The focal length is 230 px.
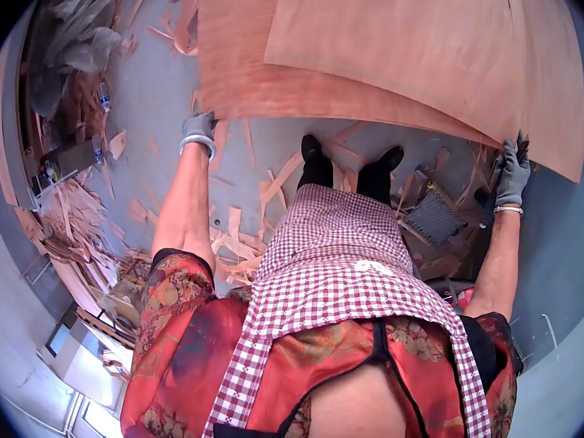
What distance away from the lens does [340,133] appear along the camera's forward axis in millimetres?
1032

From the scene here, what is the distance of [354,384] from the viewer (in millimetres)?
139

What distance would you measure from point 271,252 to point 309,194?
21.6 cm

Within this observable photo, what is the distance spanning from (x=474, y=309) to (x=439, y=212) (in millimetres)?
764

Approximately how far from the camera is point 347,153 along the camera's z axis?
1.062 m

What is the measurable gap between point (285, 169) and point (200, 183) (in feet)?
2.699

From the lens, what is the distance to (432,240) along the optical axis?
3.194 ft

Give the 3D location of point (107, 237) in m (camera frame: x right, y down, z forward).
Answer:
(-2.012, 0.191, 1.830)

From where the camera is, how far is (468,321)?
0.170m

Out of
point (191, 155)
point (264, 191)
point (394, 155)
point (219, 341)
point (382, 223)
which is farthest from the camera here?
point (264, 191)

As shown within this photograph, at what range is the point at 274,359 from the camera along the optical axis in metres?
0.158

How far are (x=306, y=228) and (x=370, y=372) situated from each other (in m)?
0.409

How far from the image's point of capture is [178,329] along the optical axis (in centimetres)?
13.9

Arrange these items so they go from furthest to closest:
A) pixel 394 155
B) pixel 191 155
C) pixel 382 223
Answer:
pixel 394 155
pixel 382 223
pixel 191 155

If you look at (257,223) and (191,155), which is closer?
(191,155)

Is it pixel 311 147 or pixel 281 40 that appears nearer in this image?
pixel 281 40

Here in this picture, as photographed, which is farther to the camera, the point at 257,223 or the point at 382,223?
the point at 257,223

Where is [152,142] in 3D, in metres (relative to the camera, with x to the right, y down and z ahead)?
(-0.909, -0.493, 1.197)

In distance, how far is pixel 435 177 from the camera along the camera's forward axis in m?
1.014

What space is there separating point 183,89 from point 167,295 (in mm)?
1227

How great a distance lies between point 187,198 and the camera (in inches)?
12.09

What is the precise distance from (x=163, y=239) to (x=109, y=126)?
1616 millimetres

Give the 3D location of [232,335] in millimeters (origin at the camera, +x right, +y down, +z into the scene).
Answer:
(-51, 98, 168)
